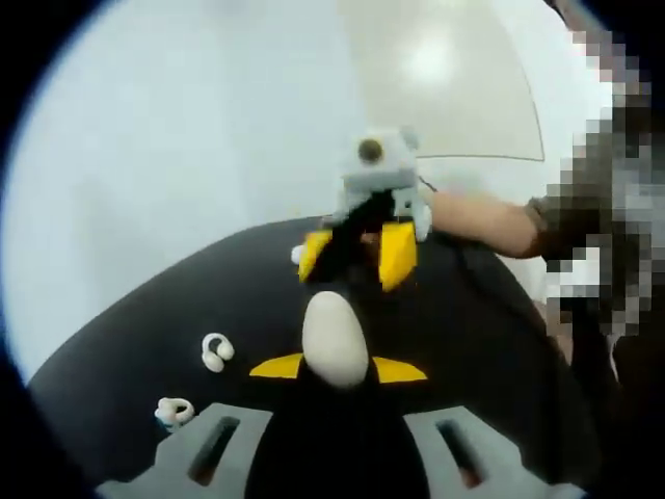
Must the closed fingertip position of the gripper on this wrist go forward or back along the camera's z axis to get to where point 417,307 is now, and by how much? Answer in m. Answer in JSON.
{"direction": "forward", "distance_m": 0.050}

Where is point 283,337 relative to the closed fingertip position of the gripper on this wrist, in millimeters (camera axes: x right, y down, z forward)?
(-43, 16, 41)

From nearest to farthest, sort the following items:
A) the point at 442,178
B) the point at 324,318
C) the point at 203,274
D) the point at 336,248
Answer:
the point at 324,318
the point at 336,248
the point at 203,274
the point at 442,178

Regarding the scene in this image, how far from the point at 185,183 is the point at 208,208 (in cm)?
11.9

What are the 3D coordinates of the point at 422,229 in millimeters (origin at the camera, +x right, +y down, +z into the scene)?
(65, -20, 163)

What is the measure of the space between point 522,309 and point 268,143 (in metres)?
0.780

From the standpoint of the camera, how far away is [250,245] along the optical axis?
1.577ft

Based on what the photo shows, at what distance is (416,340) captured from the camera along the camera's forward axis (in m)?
0.137

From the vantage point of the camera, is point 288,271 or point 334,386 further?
point 288,271

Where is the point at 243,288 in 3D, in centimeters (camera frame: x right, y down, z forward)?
(-12.5, 4.3, 26.7)

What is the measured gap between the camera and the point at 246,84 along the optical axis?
1.869ft

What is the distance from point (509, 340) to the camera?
0.109 meters

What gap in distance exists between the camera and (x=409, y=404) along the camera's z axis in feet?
0.201

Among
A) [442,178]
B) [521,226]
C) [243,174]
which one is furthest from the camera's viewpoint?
[243,174]

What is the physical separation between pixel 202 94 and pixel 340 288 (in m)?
0.781

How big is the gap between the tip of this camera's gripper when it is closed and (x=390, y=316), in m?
0.063

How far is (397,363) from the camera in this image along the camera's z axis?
9.7cm

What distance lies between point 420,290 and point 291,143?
2.091 ft

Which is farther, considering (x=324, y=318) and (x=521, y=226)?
(x=521, y=226)

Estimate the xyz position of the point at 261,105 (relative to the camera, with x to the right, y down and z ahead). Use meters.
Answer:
(-0.270, -0.521, 0.600)

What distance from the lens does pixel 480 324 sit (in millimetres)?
133

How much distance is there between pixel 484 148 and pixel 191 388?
0.794 m

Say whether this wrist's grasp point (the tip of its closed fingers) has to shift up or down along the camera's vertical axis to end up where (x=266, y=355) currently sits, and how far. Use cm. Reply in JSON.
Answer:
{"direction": "down", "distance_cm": 2.4}

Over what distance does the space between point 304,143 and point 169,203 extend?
448 mm

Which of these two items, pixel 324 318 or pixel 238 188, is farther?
pixel 238 188

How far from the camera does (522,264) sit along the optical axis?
566 millimetres

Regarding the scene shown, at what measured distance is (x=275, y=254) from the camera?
0.385 metres
